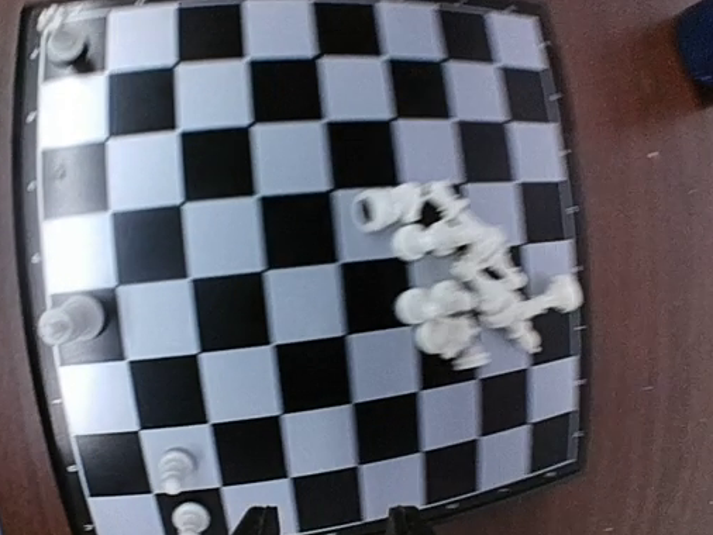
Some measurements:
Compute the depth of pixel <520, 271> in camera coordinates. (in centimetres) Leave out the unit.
23
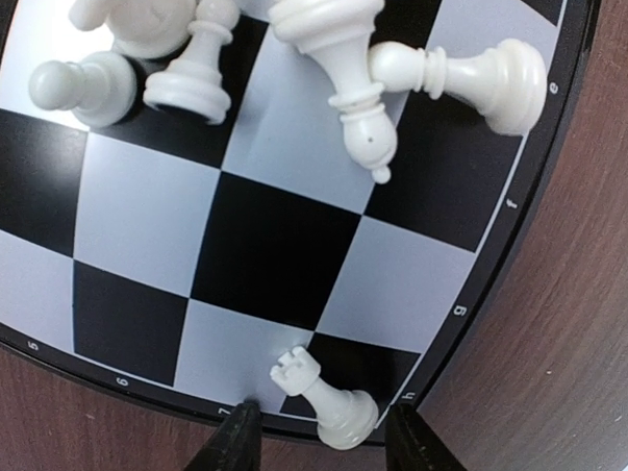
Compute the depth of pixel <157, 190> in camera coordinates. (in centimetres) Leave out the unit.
7
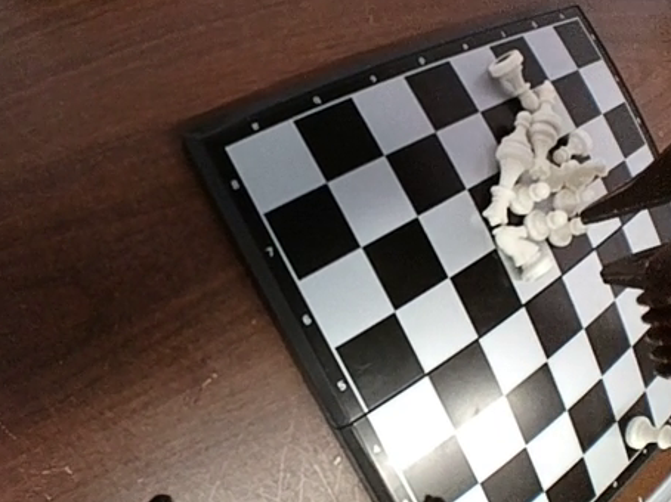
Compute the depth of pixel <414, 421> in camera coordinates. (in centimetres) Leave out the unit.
21
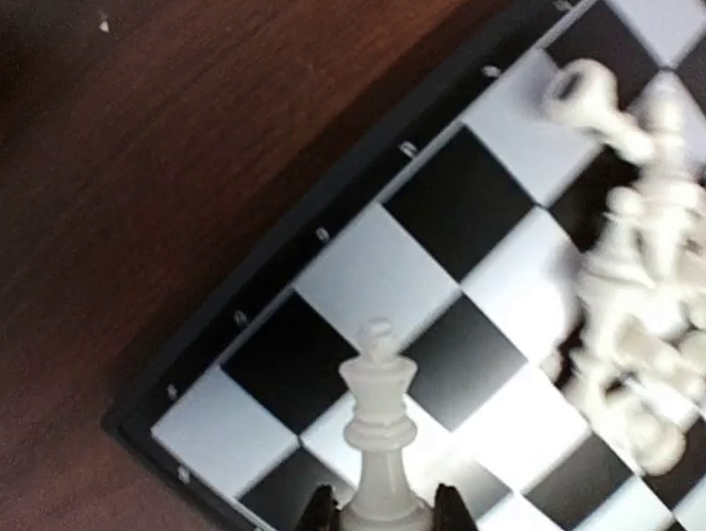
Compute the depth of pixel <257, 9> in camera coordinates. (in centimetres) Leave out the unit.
13
